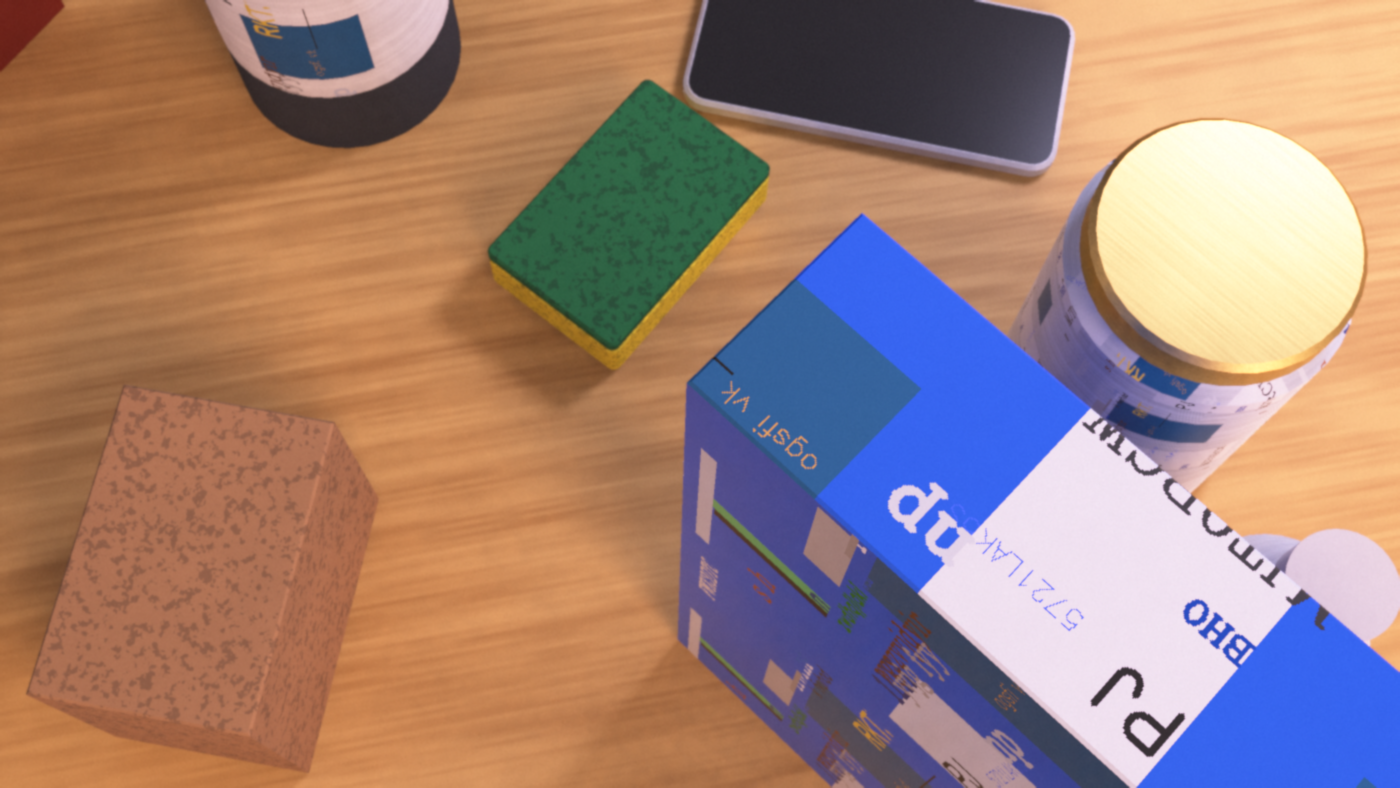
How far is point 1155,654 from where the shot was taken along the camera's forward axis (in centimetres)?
32.8

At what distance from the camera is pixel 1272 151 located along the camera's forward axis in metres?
0.500

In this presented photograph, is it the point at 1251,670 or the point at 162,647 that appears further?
the point at 162,647

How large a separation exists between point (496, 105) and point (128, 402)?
8.12 inches

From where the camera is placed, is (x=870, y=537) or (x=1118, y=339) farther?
(x=1118, y=339)

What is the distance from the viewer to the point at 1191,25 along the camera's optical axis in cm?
68.7

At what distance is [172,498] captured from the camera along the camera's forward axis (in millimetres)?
520

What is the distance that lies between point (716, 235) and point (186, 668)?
246 millimetres

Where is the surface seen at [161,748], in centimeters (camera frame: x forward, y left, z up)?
(58.2, 18.6, -12.2)

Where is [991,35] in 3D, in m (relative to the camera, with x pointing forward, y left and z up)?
(0.674, -0.116, 0.143)

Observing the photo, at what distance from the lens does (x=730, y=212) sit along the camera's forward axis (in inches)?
24.60

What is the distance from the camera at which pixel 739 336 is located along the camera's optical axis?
0.349 meters

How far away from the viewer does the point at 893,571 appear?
0.334 meters

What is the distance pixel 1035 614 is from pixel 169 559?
11.49 inches

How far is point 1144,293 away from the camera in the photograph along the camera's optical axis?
1.587 ft

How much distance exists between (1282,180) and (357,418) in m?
0.332
